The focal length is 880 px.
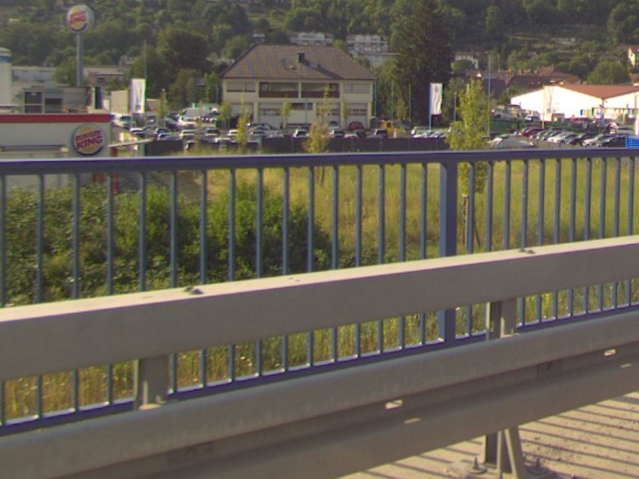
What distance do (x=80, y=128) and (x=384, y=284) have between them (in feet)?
117

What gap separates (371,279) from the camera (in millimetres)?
22081

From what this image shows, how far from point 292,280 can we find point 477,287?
461 cm

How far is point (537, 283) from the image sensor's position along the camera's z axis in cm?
1824

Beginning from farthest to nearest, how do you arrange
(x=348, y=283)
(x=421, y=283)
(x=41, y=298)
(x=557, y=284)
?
(x=41, y=298), (x=348, y=283), (x=421, y=283), (x=557, y=284)

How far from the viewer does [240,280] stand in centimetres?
2355

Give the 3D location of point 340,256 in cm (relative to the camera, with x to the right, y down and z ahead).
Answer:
(63, 43, 2389)

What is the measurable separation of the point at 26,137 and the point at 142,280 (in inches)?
1229

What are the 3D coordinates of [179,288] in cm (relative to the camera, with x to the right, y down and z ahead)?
(-335, 112, 2381)

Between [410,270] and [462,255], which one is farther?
[462,255]

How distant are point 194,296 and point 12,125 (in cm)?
3290

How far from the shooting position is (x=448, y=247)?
26.8m

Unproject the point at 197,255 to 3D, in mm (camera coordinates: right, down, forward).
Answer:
(-2978, 354, 24111)

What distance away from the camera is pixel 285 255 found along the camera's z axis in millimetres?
23993

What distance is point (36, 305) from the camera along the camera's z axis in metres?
23.7

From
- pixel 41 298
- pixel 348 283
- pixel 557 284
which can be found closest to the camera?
pixel 557 284

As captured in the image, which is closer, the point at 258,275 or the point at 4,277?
the point at 258,275

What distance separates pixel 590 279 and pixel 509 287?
4762 millimetres

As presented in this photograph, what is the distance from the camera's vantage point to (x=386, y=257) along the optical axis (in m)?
23.0

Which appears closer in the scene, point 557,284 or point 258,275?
point 557,284

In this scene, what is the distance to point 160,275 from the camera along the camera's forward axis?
78.9 feet

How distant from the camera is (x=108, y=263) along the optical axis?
2501 centimetres

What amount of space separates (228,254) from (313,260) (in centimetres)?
215
